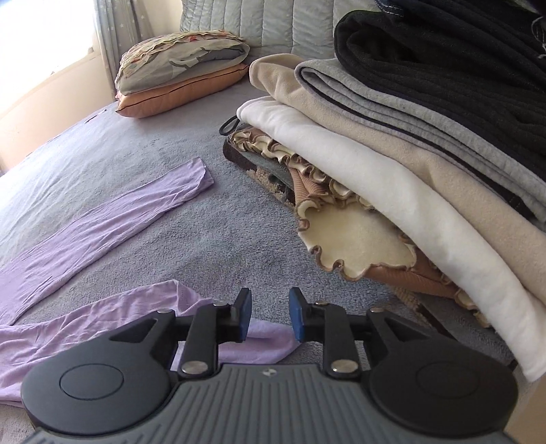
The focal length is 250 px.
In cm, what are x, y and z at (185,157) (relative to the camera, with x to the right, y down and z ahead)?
(-13.6, -11.9, 38.4)

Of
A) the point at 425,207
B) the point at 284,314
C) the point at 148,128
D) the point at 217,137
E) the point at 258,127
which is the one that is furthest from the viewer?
the point at 148,128

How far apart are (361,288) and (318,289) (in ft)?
0.112

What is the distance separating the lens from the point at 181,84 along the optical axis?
595 millimetres

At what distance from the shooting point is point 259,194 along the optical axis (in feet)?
0.951

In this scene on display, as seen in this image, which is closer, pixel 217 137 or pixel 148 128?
pixel 217 137

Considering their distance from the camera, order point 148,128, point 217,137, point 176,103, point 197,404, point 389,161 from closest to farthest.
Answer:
point 197,404 → point 389,161 → point 217,137 → point 148,128 → point 176,103

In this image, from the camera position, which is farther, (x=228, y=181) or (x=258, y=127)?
(x=228, y=181)

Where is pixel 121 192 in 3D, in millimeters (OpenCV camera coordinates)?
(-236, -63, 355)

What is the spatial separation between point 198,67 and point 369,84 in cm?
62.4

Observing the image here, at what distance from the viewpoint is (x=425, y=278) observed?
5.44 inches

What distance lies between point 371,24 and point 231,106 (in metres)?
0.450

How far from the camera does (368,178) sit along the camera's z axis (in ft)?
0.496

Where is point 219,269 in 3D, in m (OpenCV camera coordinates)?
(-0.044, 0.033, 0.220)

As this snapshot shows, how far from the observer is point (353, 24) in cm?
15.1

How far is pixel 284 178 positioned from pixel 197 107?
0.503 metres

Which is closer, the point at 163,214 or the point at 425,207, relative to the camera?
the point at 425,207

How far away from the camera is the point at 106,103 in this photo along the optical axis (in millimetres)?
1781

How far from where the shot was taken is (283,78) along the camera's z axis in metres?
0.228

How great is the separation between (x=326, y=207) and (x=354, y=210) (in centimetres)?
2.2

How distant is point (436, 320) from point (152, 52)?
797 millimetres

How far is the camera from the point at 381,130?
16.0 centimetres

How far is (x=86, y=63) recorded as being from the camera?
1.467 meters
